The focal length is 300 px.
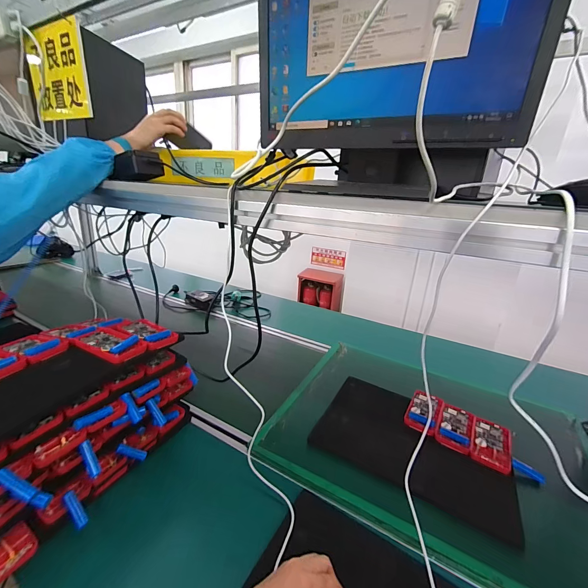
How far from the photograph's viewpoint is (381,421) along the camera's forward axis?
65.4 centimetres

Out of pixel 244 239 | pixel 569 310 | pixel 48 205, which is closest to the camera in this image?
pixel 48 205

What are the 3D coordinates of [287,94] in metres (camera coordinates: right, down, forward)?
(-0.011, -0.313, 0.456)

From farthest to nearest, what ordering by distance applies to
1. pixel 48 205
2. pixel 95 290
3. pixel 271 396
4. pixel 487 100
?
pixel 95 290 > pixel 271 396 > pixel 48 205 > pixel 487 100

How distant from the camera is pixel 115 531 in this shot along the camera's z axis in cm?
46.0

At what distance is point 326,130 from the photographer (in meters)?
0.449

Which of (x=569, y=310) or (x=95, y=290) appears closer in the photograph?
(x=569, y=310)

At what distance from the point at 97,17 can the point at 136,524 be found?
1919 millimetres

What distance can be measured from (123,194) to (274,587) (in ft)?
2.308

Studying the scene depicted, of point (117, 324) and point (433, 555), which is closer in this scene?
point (433, 555)

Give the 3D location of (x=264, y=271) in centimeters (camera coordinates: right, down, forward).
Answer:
(-25.7, -19.2, 248.0)

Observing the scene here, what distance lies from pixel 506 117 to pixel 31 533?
797mm

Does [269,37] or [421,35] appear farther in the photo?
[269,37]

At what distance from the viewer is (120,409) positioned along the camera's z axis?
461 millimetres

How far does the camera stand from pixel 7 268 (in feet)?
4.841

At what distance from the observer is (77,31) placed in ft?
1.557

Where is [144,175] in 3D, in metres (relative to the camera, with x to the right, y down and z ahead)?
(-0.331, -0.261, 0.631)

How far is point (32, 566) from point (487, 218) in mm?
708

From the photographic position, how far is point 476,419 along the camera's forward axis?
671mm

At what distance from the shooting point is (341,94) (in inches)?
16.73

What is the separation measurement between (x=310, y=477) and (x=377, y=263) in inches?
63.44

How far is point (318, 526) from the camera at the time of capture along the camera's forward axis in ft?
1.509

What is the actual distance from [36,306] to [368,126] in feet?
6.836
